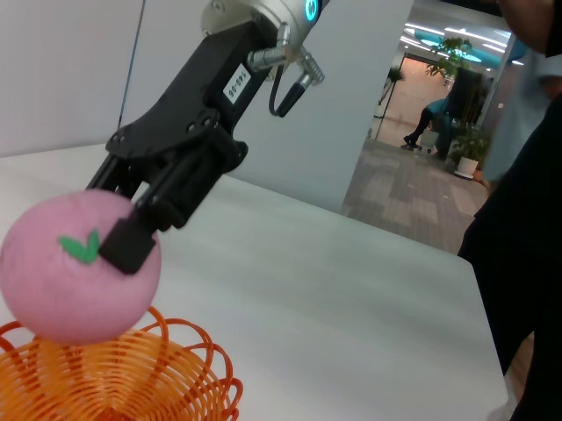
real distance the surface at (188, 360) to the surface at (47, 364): 6.8 cm
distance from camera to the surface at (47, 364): 25.3 cm
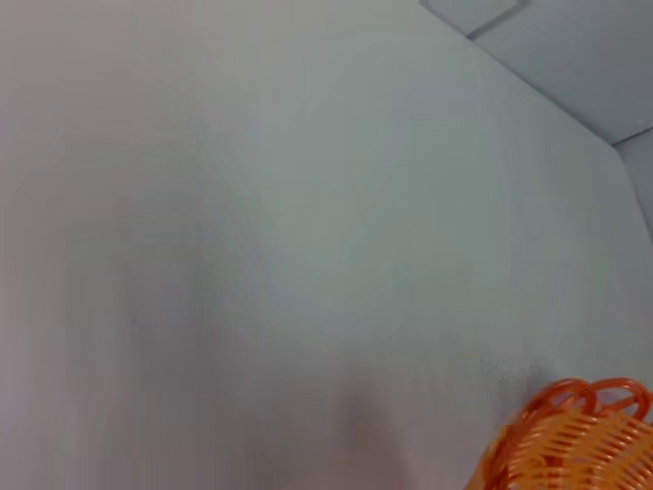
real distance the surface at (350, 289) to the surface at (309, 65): 12.5 cm
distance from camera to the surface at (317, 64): 33.6 cm
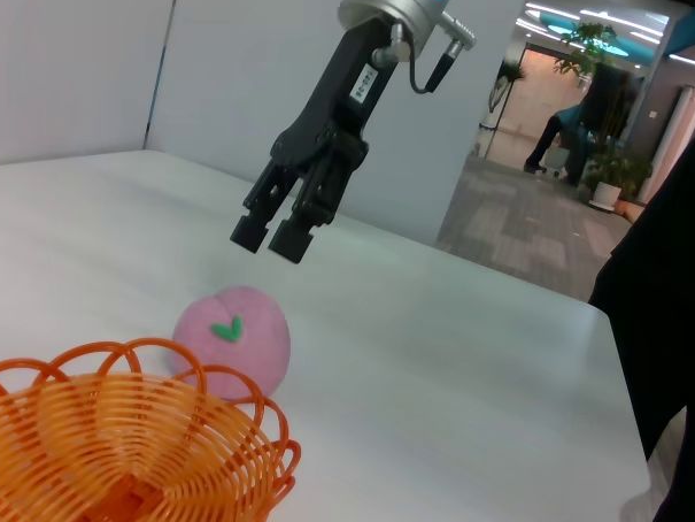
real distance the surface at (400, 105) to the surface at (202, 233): 27.4 cm
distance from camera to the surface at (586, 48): 369.1 cm
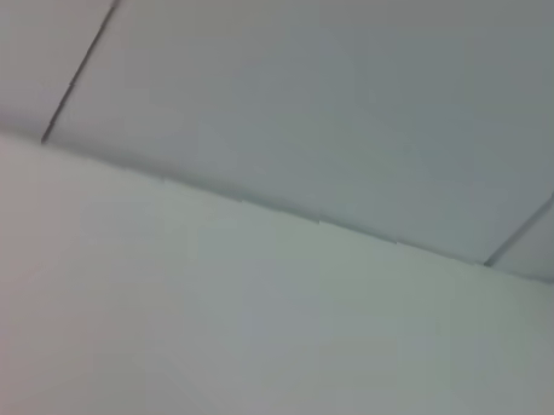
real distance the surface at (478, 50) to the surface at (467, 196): 12.5 cm
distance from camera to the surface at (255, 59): 40.8 cm
